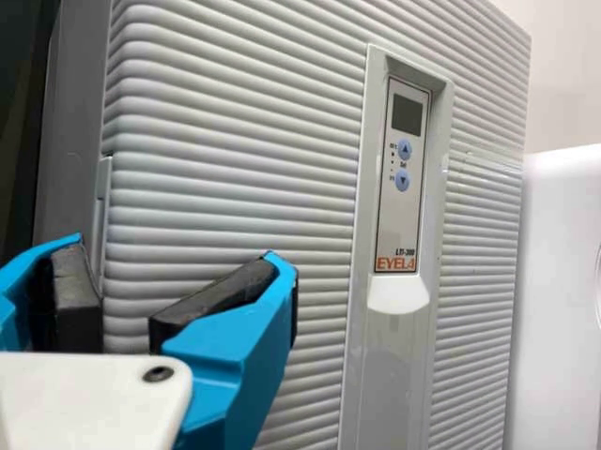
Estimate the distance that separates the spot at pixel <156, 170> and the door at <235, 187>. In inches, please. 1.3
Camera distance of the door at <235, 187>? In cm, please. 17.5
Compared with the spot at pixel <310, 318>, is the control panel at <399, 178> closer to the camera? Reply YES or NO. NO
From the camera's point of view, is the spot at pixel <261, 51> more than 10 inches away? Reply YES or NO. NO
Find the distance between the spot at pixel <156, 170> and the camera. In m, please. 0.156
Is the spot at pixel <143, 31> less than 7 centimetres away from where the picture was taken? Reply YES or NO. NO
